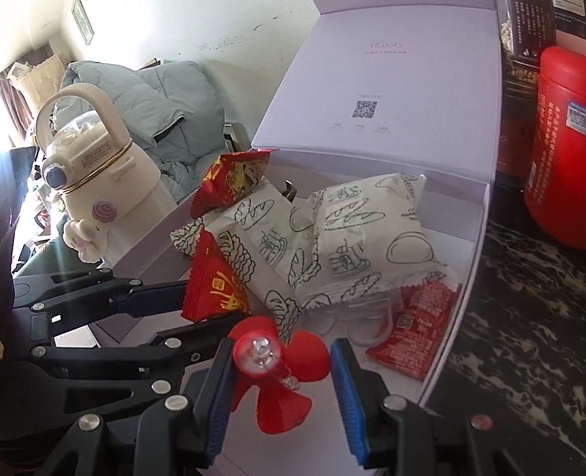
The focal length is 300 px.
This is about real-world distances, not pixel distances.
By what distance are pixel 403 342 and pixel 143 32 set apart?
1.356 meters

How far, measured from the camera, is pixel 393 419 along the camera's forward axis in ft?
0.215

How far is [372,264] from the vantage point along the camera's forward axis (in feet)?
0.461

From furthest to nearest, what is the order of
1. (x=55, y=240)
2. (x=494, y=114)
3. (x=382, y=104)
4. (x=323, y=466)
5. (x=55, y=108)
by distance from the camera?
(x=55, y=240) > (x=55, y=108) > (x=382, y=104) > (x=494, y=114) > (x=323, y=466)

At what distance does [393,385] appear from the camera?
0.145 meters

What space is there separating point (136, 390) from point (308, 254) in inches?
5.15

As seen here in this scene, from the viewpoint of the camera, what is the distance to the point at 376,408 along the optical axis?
0.072 metres

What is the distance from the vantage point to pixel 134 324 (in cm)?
22.4

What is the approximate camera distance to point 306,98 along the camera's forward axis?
10.74 inches

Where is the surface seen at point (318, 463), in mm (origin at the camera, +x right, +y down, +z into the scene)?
(14, 117, 123)

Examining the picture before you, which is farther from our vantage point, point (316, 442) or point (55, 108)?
point (55, 108)

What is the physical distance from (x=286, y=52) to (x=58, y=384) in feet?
2.257

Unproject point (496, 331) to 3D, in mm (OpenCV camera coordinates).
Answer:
(132, 56, 152)

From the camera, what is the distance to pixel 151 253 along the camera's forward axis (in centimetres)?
23.0

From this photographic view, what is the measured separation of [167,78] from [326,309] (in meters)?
0.897

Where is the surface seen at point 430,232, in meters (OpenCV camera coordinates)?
(0.111, -0.006, 0.223)

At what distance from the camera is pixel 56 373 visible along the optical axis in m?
0.083

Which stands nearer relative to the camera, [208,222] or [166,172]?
[208,222]

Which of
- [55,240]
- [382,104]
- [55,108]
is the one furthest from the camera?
[55,240]

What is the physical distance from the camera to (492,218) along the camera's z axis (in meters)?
0.223

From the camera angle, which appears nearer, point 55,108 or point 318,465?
point 318,465

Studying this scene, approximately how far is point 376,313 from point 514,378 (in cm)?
10.0

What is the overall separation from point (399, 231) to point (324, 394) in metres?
0.099
